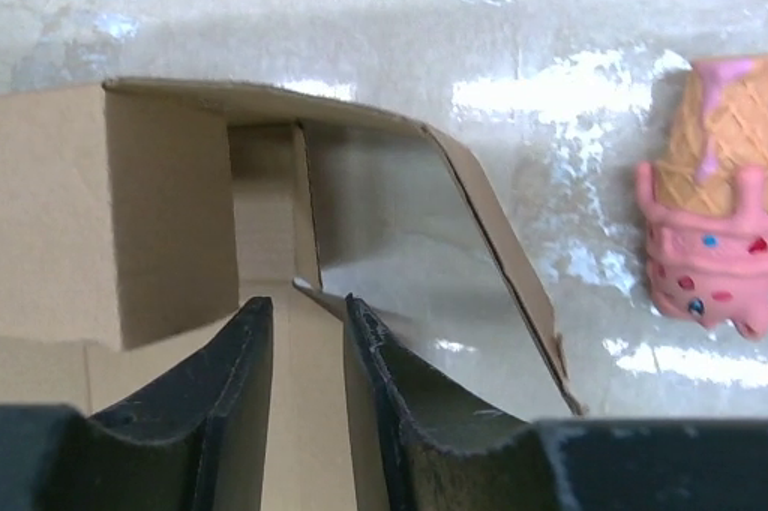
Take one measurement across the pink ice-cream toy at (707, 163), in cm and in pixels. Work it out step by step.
True size ≈ 7.0 cm
Edges: (707, 60), (707, 327)
Size in pixels = 327 - 60 = 267 px
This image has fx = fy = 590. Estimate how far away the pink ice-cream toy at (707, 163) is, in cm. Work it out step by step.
Distance = focal length · true size / size in pixels = 590 · 7.0 / 267 = 15.5 cm
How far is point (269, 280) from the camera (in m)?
0.225
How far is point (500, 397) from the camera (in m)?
0.202
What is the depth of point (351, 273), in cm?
21.5
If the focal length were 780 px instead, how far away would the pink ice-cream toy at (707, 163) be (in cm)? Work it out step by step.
Distance = focal length · true size / size in pixels = 780 · 7.0 / 267 = 20.4 cm
